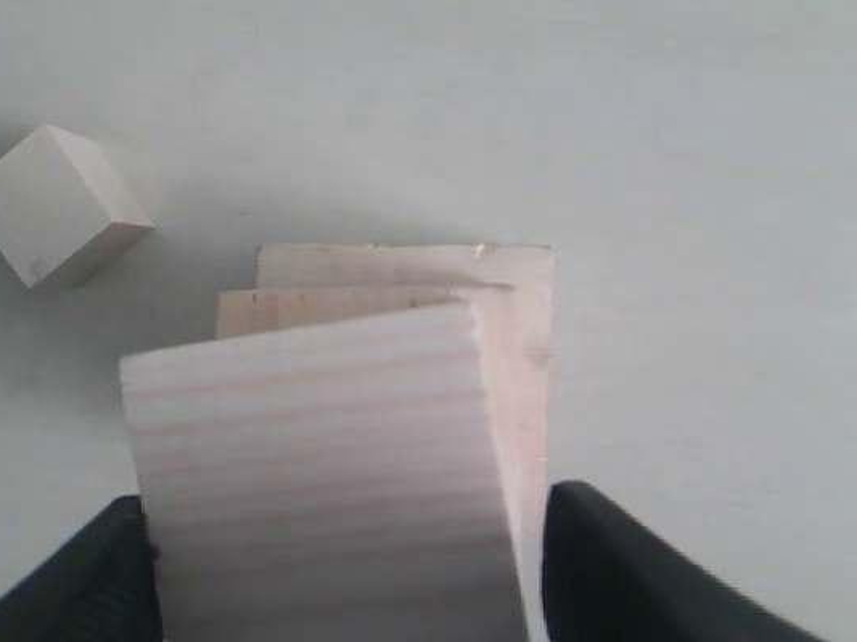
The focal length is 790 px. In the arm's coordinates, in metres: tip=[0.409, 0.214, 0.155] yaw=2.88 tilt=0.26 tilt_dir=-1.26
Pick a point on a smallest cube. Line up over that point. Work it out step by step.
Smallest cube: pixel (50, 205)
Spot straight below the gripper: (350, 551)
Gap right in the picture ≈ -0.120 m
Gap up in the picture ≈ 0.052 m
Picture right, in the arm's axes = (cos(yaw), sin(yaw)) = (cos(2.88), sin(2.88)) = (-0.966, 0.259)
Picture up, in the arm's axes = (-sin(yaw), cos(yaw)) = (-0.259, -0.966)
Move = gap right * picture right + gap up * picture up = -0.120 * (-0.966, 0.259) + 0.052 * (-0.259, -0.966) = (0.102, -0.081) m
Target = tip + move = (0.409, 0.214) + (0.102, -0.081) = (0.511, 0.133) m
Distance to move = sqrt(0.102^2 + (-0.081)^2) = 0.130 m
Lined up to begin with (within 0.02 m)? 0.130 >= 0.02, so no
